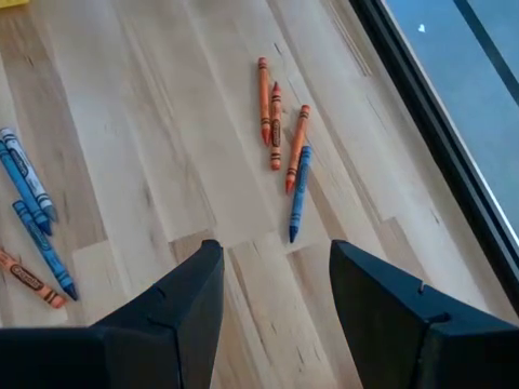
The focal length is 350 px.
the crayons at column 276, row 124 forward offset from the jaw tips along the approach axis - 23.7 centimeters
